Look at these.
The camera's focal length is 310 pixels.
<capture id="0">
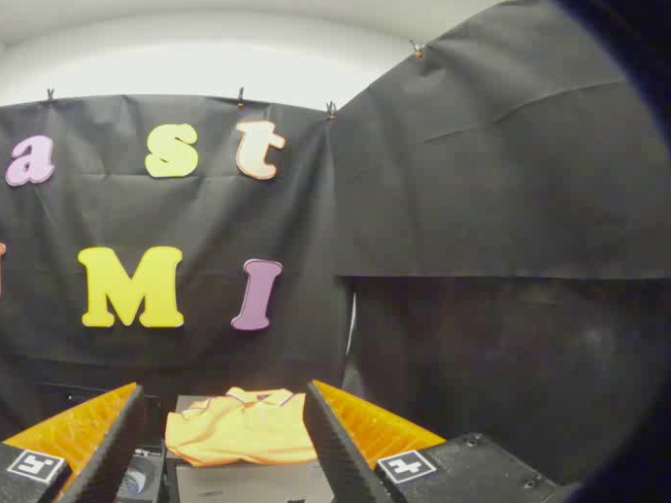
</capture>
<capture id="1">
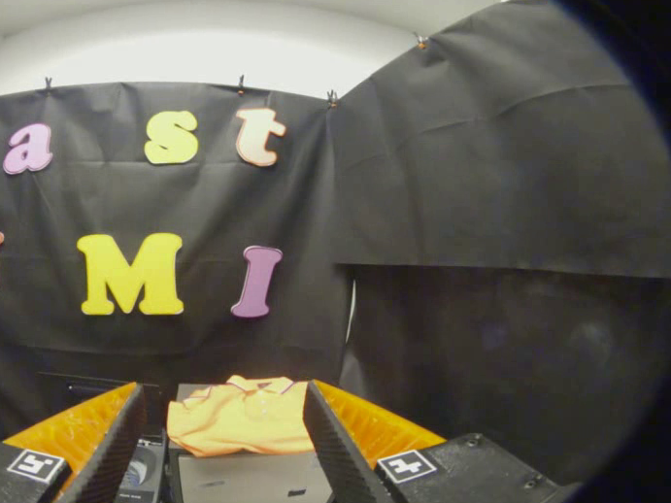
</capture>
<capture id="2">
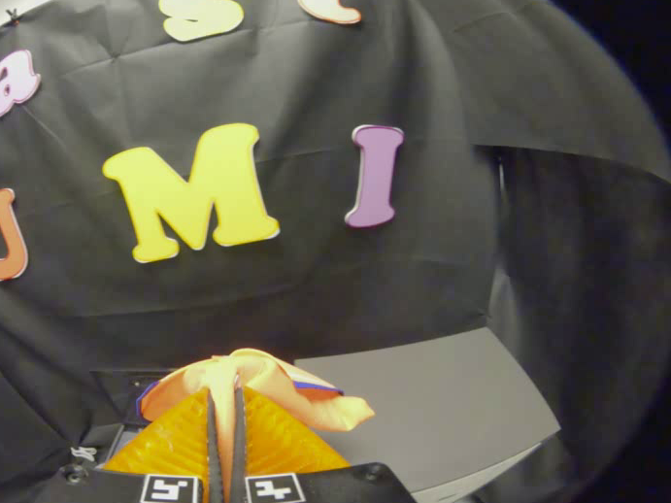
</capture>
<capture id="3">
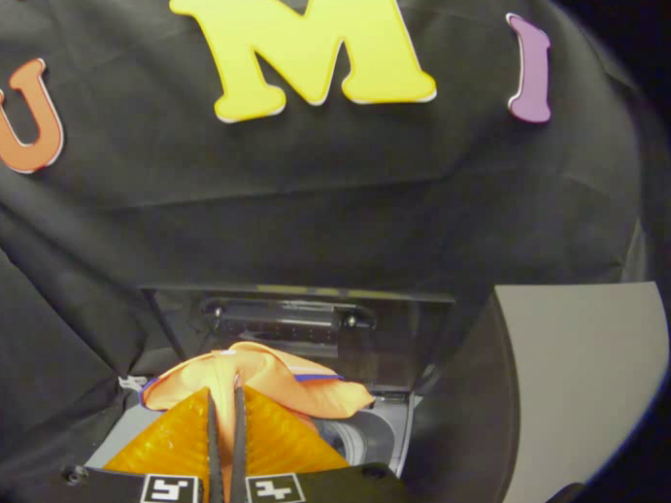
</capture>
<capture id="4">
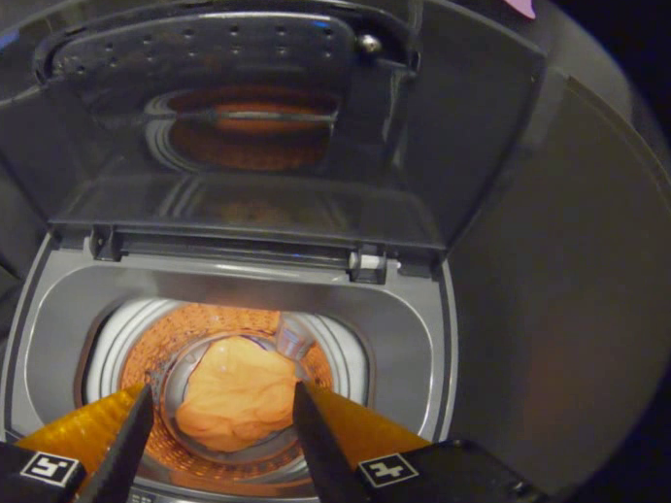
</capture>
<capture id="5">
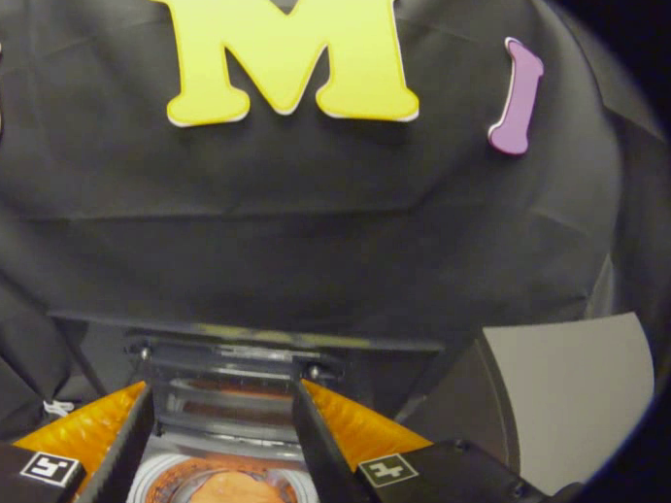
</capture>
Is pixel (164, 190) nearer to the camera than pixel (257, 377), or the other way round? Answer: pixel (257, 377)
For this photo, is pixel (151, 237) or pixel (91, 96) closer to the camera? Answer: pixel (91, 96)
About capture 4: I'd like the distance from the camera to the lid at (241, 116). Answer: 5.4 inches
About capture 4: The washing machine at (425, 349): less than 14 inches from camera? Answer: yes
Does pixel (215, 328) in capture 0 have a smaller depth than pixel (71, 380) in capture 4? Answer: no
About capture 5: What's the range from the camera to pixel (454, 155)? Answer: 21.1 inches
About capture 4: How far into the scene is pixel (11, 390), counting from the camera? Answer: 4.6 inches
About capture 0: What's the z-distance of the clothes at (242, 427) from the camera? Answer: 21.1 inches
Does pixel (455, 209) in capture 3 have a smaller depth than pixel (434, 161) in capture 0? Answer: yes
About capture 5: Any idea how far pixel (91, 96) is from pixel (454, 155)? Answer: 24.8 inches
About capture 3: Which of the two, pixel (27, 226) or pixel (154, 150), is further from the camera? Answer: pixel (27, 226)
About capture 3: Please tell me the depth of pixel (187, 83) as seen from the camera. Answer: 16.2 inches
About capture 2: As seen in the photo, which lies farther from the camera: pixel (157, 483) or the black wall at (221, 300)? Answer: the black wall at (221, 300)
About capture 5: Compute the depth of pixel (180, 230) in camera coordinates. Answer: 20.1 inches
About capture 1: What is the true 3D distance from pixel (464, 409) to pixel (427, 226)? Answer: 22.7 inches
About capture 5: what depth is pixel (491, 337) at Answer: 11.8 inches
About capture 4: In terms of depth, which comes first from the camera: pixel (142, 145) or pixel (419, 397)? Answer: pixel (142, 145)
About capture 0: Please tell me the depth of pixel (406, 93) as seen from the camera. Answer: 34.7 inches
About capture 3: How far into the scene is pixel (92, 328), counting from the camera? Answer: 33.5 inches
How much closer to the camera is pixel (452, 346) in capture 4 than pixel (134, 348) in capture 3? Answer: 31.6 inches
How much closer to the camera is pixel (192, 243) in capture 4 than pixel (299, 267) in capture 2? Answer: 23.3 inches
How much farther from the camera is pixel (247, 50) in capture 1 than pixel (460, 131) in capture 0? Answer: 13.5 inches
